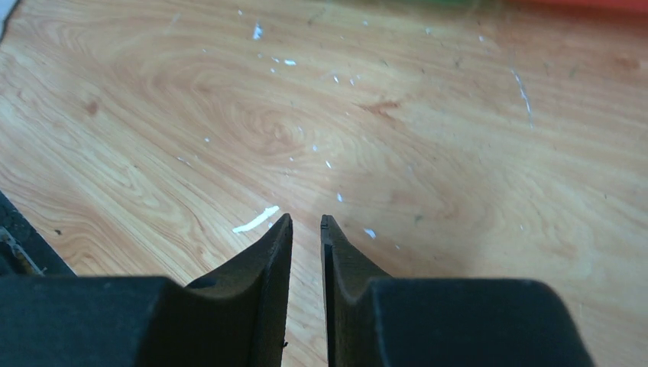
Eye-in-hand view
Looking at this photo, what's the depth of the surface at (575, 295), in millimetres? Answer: Around 135 mm.
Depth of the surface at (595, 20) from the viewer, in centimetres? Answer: Around 15.7 cm.
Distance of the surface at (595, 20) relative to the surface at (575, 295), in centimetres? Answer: Around 12.9 cm.
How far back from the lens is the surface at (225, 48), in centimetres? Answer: Around 24.7 cm.
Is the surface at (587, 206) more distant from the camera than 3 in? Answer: Yes.
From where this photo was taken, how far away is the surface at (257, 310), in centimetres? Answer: Around 6.8 cm.
